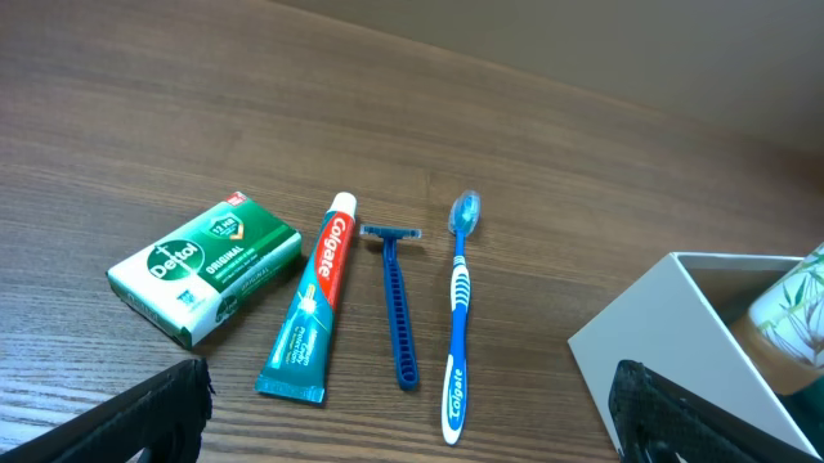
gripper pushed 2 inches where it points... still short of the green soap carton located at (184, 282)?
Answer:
Yes
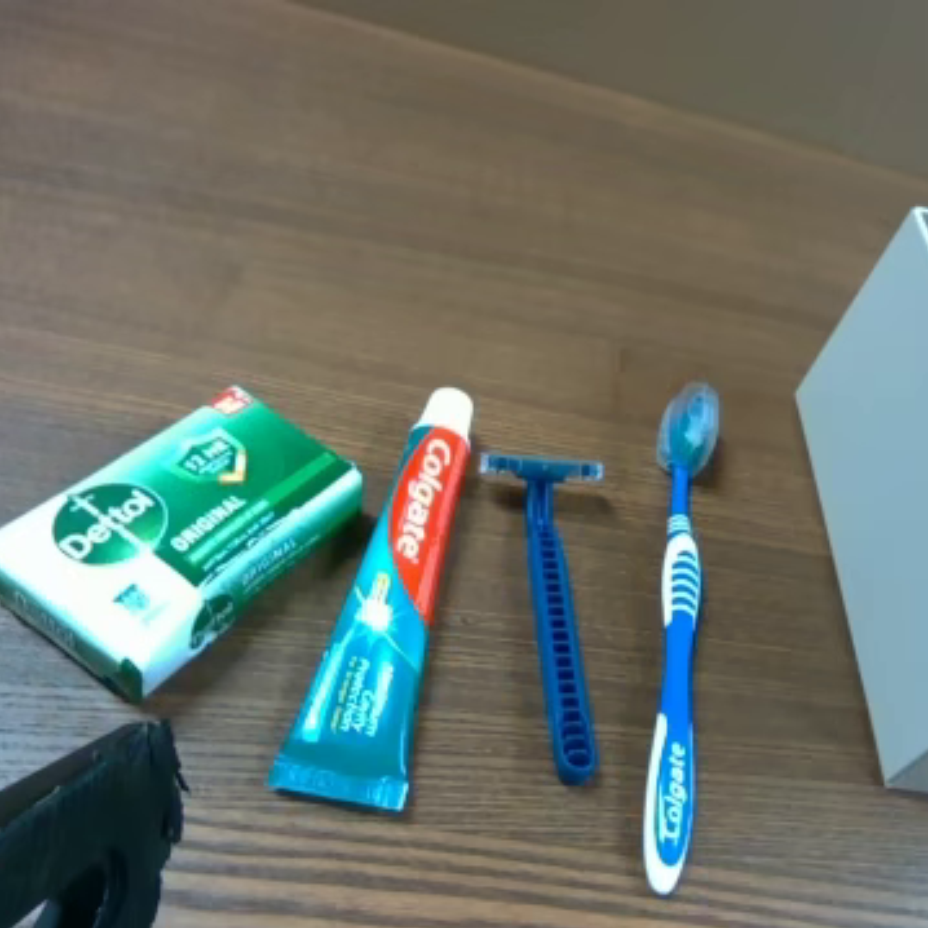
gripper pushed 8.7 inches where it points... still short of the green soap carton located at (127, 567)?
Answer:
No
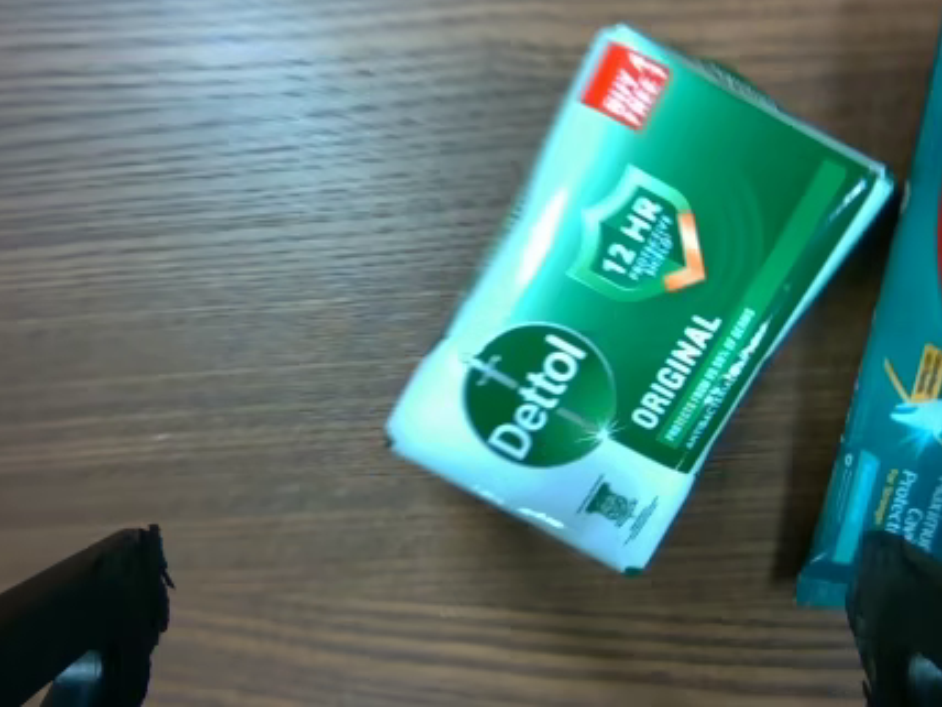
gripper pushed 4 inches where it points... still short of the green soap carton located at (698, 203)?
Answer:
No
